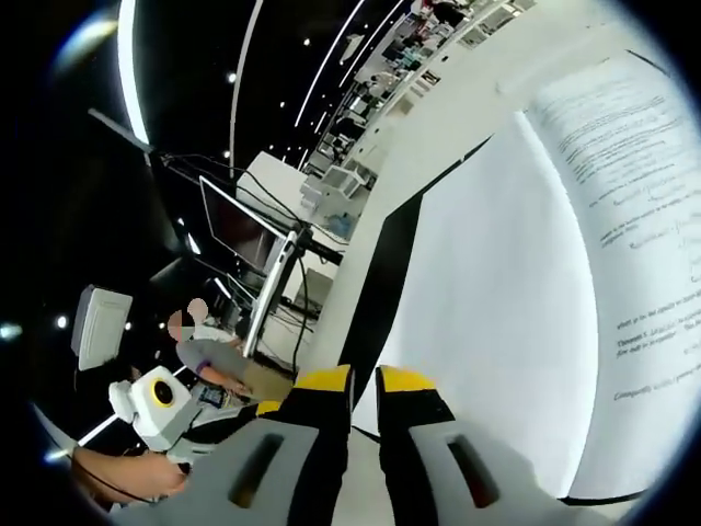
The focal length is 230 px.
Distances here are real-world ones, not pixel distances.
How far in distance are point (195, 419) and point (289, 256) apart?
1.182 feet

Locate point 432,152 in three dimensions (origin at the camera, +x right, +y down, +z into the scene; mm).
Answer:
(126, -201, 355)

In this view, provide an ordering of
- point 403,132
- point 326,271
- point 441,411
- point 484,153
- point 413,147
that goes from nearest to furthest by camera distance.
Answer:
1. point 441,411
2. point 484,153
3. point 413,147
4. point 403,132
5. point 326,271

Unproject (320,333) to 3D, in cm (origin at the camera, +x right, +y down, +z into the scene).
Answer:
(-7.4, 12.3, 41.7)

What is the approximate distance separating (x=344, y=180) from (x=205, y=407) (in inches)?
126.70

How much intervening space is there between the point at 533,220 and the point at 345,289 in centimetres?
33.2

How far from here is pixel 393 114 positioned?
217.3cm

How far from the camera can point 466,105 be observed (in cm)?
31.2

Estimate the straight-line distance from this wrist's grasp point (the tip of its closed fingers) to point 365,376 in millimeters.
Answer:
104

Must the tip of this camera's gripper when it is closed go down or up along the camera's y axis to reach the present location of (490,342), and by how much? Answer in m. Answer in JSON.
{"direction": "up", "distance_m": 0.020}

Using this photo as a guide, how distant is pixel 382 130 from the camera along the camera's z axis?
2170 mm

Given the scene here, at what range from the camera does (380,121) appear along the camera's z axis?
7.038 feet

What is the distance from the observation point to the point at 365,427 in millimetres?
169

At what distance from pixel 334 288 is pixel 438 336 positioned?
0.342 m

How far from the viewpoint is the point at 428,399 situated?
0.081 meters

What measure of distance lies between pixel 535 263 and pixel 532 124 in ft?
0.450

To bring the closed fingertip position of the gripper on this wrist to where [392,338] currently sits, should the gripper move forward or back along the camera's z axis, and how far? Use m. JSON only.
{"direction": "forward", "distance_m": 0.084}

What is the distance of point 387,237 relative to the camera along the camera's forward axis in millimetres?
353

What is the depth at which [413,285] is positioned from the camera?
22.2 centimetres

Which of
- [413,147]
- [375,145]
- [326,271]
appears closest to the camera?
[413,147]

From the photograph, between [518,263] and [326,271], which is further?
[326,271]

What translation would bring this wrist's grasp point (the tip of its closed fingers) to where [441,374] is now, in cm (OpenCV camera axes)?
(5.0, 0.8, 0.8)

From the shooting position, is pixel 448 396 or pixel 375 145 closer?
pixel 448 396

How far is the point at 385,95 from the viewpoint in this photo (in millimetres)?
4129

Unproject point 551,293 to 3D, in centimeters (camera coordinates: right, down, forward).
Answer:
(9.6, 1.3, 8.7)
